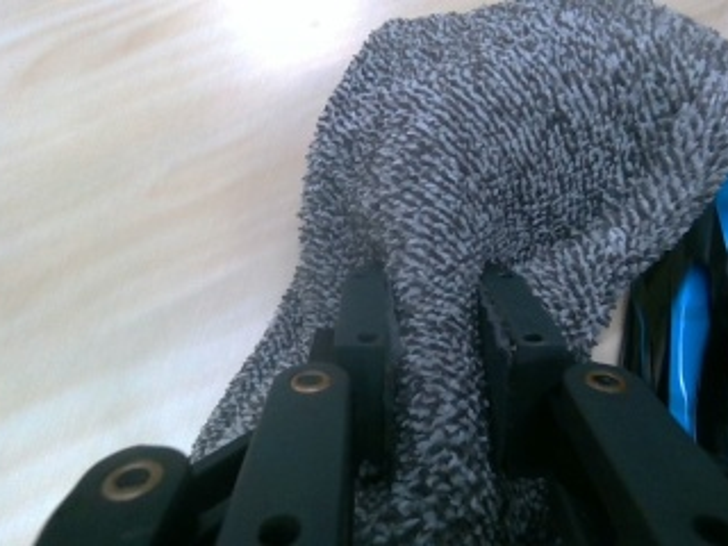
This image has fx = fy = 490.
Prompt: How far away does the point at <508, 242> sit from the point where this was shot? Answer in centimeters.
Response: Approximately 9.4 cm

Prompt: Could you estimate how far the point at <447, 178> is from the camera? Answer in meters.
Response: Approximately 0.088 m

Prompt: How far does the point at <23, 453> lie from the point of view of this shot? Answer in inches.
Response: Approximately 5.0 in

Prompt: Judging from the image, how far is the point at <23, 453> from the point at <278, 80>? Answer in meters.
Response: Approximately 0.135 m

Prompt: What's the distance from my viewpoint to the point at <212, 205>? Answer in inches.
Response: Approximately 6.1 in

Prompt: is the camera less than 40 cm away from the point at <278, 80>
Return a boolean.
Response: True

